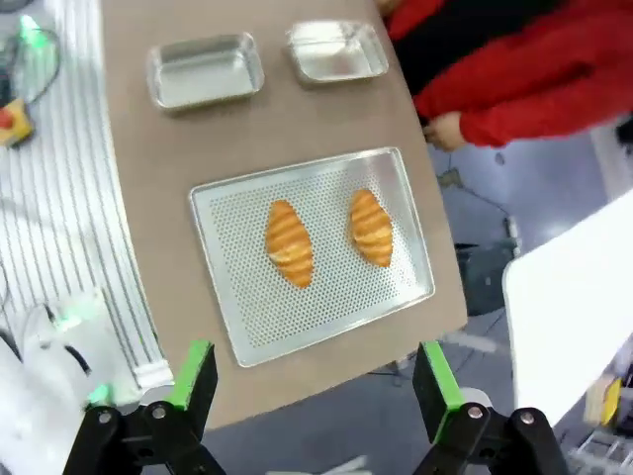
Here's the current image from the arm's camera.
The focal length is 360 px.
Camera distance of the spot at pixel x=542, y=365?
Estimated at 84.3 cm.

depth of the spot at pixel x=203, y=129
I'd estimate 57.0 cm.

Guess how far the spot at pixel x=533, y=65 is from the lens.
Maybe 53.8 cm.

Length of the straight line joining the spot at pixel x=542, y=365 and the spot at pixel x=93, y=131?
About 127.5 cm apart.

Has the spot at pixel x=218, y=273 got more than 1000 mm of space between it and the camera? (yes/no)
no

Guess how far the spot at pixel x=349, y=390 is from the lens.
160.6 cm from the camera.

